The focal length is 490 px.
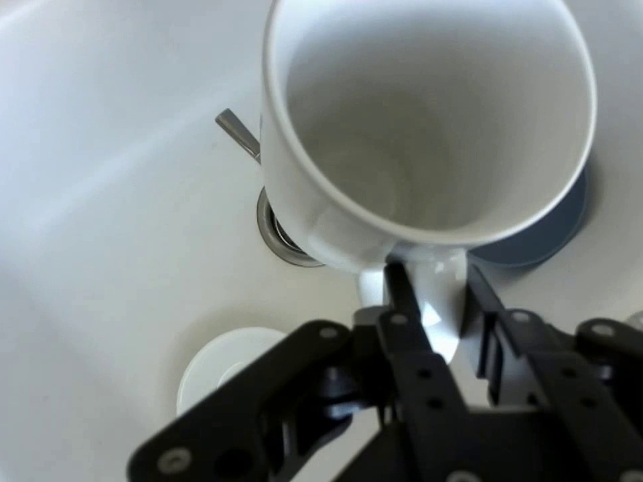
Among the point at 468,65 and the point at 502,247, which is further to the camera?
the point at 502,247

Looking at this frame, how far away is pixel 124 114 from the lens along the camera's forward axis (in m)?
0.486

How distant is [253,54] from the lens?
0.517m

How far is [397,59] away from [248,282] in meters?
0.347

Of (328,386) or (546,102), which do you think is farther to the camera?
(546,102)

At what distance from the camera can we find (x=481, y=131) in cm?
20.0

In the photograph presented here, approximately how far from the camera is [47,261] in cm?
47.5

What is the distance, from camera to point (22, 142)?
424 mm

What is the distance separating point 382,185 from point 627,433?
0.195 meters

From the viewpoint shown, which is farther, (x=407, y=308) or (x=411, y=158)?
(x=411, y=158)

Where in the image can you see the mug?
(427, 121)

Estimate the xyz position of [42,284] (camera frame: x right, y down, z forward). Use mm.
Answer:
(-259, 40, 469)

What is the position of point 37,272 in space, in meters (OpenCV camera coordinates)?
(-0.263, 0.030, 0.469)

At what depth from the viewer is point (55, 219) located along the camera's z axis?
48.2 centimetres

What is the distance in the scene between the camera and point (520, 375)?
0.353 feet

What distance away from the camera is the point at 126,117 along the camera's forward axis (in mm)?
491

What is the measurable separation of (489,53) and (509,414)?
134mm

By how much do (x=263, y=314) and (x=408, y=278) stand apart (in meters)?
0.370
